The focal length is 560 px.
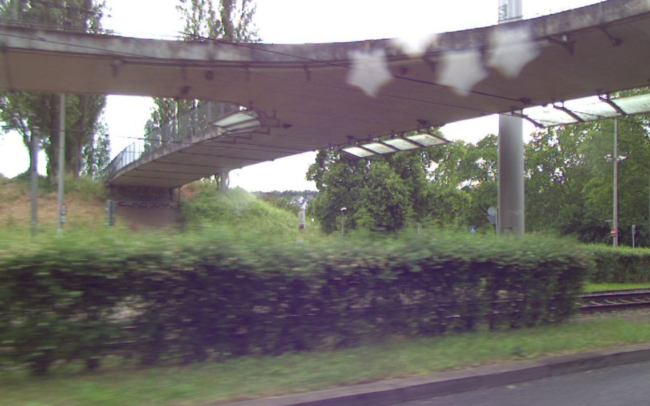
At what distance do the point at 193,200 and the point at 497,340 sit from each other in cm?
3720

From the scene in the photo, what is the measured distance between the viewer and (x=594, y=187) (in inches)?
2003

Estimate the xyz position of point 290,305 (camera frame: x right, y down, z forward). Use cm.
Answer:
(-46, 130, 739)

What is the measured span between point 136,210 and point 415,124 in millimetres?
26561

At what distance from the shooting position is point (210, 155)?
2790 cm

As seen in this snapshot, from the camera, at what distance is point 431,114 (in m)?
18.1

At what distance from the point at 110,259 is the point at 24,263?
30.8 inches

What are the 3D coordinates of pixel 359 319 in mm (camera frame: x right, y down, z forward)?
(451, 1468, 7301)

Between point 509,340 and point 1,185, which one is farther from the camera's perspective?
point 1,185

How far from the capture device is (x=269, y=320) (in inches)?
272

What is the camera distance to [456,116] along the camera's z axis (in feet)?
60.2

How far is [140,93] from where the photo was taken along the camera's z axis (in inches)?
574

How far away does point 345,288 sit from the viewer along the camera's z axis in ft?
23.9

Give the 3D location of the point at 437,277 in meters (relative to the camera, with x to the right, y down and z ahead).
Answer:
(1.63, 1.05, 8.10)

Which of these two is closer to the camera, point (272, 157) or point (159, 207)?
point (272, 157)

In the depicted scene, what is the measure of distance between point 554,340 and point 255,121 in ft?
44.2

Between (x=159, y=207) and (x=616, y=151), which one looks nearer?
(x=159, y=207)

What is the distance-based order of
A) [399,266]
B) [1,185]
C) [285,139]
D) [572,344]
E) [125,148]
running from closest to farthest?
[572,344]
[399,266]
[285,139]
[125,148]
[1,185]

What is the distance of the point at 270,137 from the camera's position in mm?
22639

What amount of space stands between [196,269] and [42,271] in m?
1.54

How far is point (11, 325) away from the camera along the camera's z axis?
5630 millimetres

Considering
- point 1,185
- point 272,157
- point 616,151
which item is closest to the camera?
point 272,157

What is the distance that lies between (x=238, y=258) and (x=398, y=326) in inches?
104
